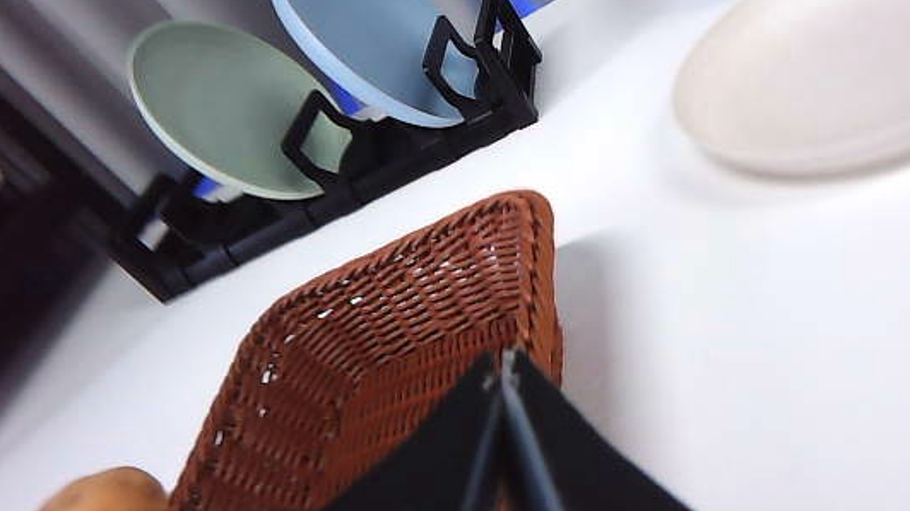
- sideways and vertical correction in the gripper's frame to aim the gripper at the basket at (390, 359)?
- 6.4 cm to the left, 16.1 cm down
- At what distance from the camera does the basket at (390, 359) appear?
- 44.3 cm
